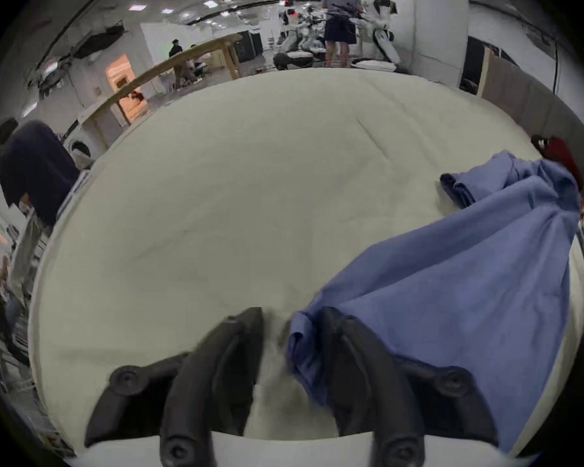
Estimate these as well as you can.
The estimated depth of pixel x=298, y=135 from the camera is 8.3 inches.
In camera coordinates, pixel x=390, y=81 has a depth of 15.5 inches.
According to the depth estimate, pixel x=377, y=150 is 7.0 inches from the camera.
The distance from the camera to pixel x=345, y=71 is 18.5 inches.
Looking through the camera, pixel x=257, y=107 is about 11.5 inches away.
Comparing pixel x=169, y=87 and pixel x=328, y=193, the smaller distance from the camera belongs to pixel x=328, y=193.
